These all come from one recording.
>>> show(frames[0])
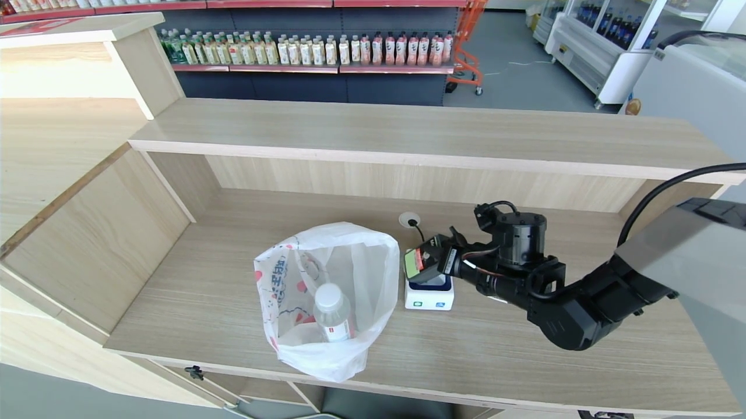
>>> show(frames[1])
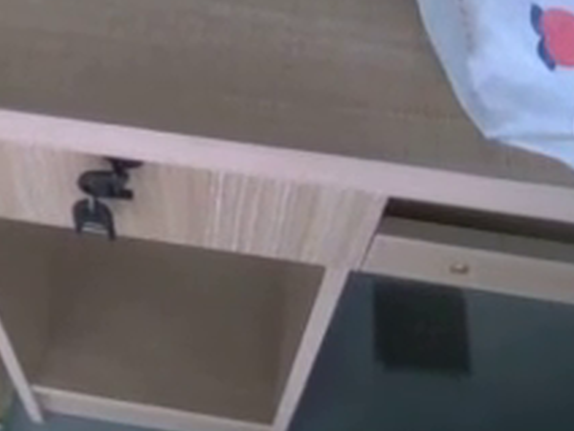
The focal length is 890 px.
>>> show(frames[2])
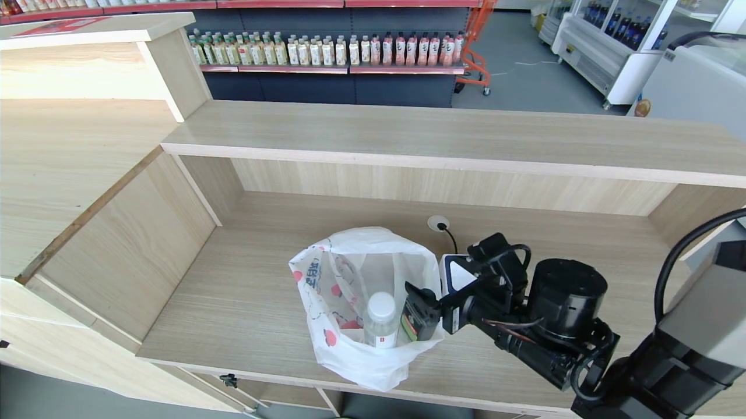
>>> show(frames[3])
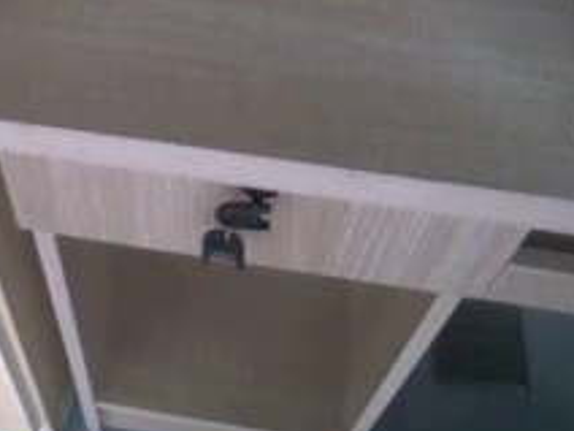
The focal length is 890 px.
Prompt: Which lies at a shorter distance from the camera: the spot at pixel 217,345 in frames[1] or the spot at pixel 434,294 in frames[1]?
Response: The spot at pixel 217,345 in frames[1].

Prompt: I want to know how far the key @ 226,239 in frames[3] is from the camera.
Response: 0.489 m.

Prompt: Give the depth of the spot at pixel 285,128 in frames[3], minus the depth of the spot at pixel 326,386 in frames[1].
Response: -0.699 m.

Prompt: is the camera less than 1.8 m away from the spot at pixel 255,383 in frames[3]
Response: Yes.

